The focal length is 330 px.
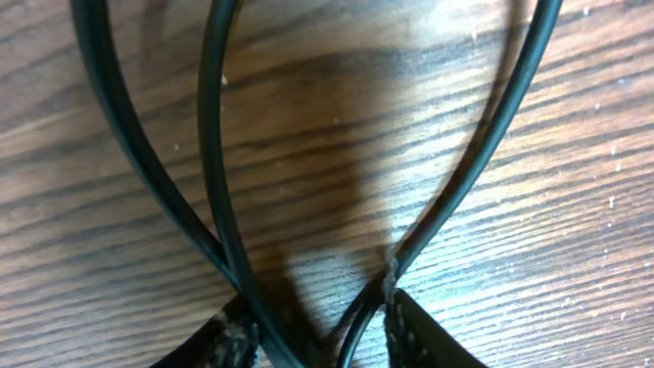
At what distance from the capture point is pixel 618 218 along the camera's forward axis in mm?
92

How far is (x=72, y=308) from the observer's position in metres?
0.09

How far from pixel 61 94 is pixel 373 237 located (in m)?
0.08

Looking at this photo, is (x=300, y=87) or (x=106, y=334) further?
(x=106, y=334)

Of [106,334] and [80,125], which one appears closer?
[80,125]

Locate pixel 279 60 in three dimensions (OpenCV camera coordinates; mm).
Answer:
(-11, -27, 72)

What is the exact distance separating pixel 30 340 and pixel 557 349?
0.545 ft

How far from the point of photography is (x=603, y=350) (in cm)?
11.2

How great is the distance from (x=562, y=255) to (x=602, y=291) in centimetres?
2.2

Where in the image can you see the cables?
[212,122]

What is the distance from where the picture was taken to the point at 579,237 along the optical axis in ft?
0.31

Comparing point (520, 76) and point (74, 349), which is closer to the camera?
point (520, 76)

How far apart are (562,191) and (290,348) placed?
0.09 metres

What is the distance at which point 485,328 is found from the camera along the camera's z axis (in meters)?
0.10

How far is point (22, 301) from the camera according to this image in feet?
0.30

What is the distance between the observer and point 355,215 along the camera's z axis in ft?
0.28

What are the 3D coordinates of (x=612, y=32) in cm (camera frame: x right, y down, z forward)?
(6.3, -3.4, 7.3)

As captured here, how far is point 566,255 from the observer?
96 millimetres
